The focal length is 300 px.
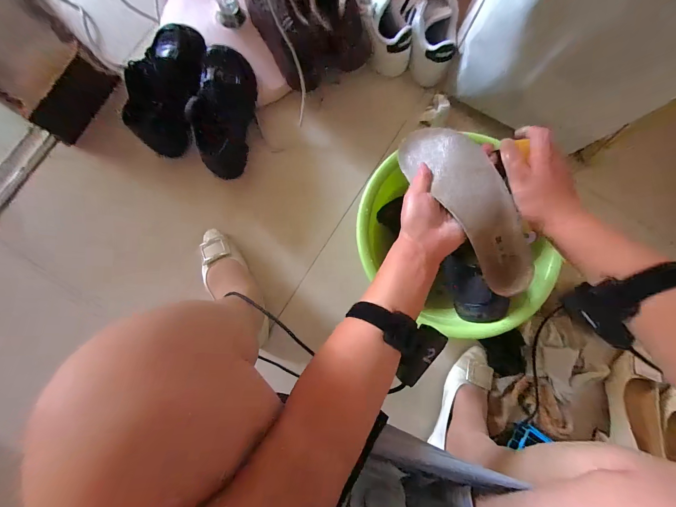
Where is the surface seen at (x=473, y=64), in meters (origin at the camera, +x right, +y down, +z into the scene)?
(0.267, -0.373, 0.589)

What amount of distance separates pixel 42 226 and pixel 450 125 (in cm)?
94.5

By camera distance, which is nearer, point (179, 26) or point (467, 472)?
point (467, 472)

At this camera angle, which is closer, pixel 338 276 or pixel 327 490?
pixel 327 490

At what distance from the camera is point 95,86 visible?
0.628 m

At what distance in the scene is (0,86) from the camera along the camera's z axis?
0.525 metres

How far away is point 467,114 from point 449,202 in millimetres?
447

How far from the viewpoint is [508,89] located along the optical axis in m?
0.566

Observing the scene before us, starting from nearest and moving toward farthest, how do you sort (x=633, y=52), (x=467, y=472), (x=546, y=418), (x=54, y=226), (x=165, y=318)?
(x=165, y=318) → (x=467, y=472) → (x=633, y=52) → (x=546, y=418) → (x=54, y=226)

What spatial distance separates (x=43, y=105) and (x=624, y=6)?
959mm

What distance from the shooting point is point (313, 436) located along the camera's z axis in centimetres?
24.2

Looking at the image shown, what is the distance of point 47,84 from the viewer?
0.557 m

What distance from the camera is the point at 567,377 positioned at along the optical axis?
0.607 meters

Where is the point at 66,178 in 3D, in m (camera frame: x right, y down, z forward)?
(-0.631, -0.174, 0.694)

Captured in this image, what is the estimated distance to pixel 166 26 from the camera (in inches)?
23.76

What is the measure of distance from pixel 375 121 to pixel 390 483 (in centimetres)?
65.4

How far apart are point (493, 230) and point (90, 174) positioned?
2.890 ft

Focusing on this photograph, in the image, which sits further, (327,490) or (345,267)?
(345,267)

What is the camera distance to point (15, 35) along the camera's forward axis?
0.498 m

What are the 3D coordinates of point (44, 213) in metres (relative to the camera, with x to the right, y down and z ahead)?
(-0.643, -0.088, 0.654)

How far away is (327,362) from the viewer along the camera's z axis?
0.299m

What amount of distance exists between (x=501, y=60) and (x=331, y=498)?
0.681 m

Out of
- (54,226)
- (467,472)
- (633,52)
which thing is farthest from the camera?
(54,226)
